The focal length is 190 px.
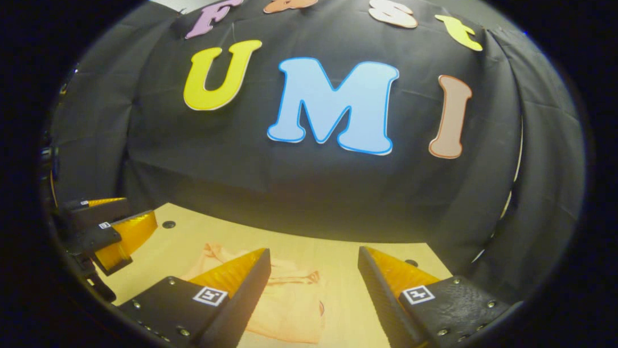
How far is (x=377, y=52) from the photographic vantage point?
40.1cm

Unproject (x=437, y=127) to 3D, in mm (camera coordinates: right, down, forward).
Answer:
(376, -157, 426)

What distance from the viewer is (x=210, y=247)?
44.0cm

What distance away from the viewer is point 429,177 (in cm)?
48.2

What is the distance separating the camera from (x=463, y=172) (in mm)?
456

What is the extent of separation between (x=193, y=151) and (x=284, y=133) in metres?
0.337

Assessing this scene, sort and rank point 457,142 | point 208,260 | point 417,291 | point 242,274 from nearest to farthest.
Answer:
point 417,291
point 242,274
point 208,260
point 457,142

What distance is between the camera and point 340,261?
48.3 centimetres

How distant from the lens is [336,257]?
501 millimetres

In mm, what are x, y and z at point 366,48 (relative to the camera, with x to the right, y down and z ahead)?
(168, -426, 405)

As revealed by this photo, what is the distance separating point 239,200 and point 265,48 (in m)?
0.577

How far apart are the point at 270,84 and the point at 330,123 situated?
0.726 ft

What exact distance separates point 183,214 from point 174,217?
4.4 centimetres

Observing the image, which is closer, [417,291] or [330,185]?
[417,291]

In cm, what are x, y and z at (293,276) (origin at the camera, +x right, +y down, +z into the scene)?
(-4.3, 29.8, 39.8)

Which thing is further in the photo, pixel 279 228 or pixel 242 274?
pixel 279 228

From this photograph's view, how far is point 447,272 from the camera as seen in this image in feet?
1.227

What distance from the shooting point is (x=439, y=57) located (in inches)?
13.99

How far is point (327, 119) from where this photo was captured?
0.466 metres

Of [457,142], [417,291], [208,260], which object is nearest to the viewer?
[417,291]

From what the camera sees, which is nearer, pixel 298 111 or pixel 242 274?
pixel 242 274

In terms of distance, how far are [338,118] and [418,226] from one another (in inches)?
19.85

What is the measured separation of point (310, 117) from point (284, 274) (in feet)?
1.551
